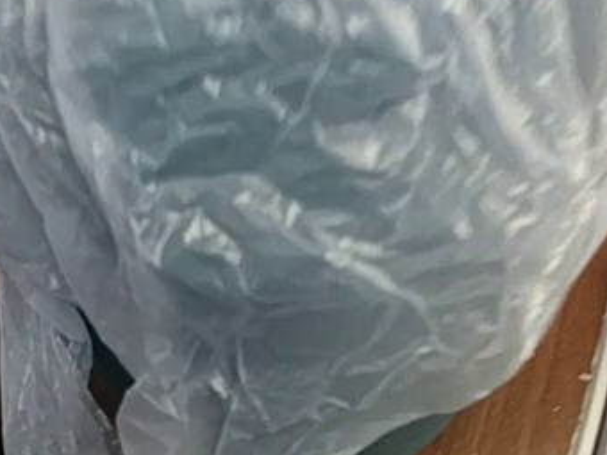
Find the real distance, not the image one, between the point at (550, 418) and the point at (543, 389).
Roughly 2.0 cm.
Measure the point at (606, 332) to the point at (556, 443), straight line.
Straight line: 9.9 cm.
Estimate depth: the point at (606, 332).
I'd say 36.1 cm.
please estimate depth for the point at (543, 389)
The point at (543, 389) sits about 33.0 cm away.
